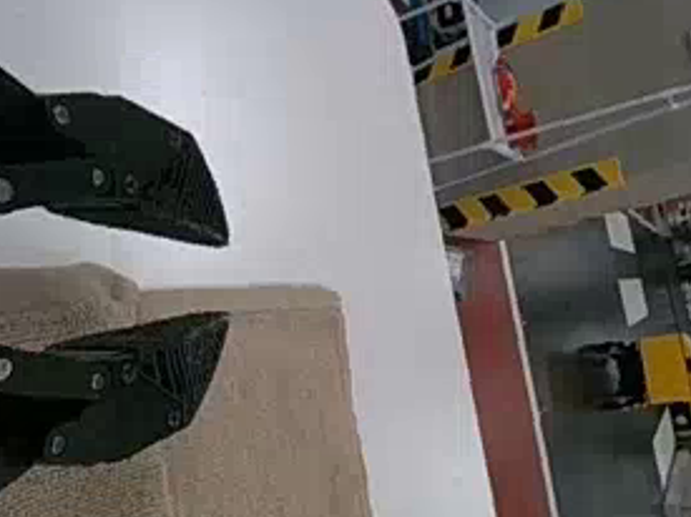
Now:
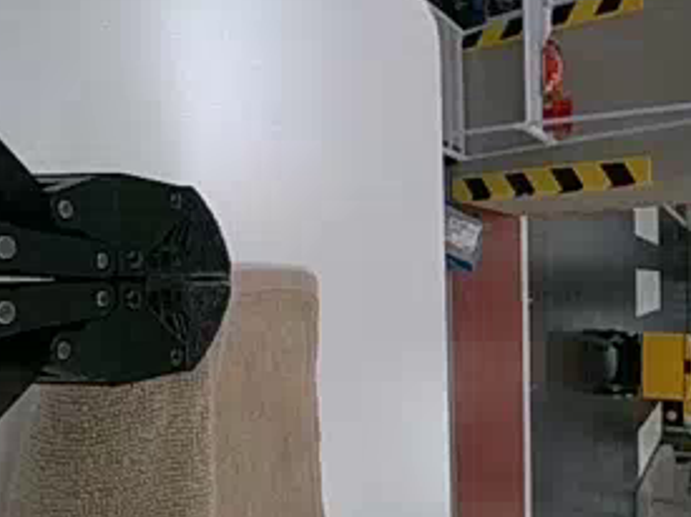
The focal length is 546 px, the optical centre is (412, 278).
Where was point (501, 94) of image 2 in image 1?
[460, 119]
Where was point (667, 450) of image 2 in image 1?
[684, 455]
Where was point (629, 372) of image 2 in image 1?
[632, 382]
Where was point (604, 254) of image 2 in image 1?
[585, 269]
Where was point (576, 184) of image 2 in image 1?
[550, 196]
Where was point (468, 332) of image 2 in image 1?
[468, 364]
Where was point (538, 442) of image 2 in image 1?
[558, 468]
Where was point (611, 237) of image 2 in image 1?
[588, 251]
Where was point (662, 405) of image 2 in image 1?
[669, 411]
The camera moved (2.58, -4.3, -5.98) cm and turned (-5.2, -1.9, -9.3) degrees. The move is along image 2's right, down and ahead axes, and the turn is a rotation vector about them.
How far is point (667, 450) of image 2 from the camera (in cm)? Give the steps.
Same point in image 1: (684, 455)
Lens distortion: small
With the camera's turn undone = (684, 455) rotated by (5.2, 1.9, 9.3) degrees = (671, 446)
Shift in x = 671 - 667 = 4 px, too small to triangulate
Estimated depth: about 760.5 cm
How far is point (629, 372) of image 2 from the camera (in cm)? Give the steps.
Same point in image 1: (632, 382)
Lens distortion: small
With the camera's turn undone = (632, 382) rotated by (5.2, 1.9, 9.3) degrees = (634, 368)
Shift in x = 634 - 629 = 5 px, too small to triangulate
Estimated depth: about 458.6 cm
